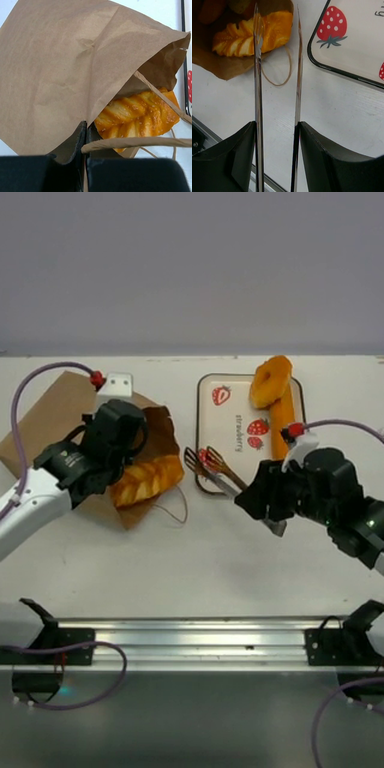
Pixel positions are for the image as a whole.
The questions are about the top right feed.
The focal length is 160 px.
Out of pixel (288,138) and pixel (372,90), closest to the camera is pixel (372,90).
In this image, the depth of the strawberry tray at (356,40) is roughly 12.1 in.
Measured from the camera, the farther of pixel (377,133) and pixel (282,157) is pixel (282,157).
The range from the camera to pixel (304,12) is 14.4 in.
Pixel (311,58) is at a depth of 12.8 in.
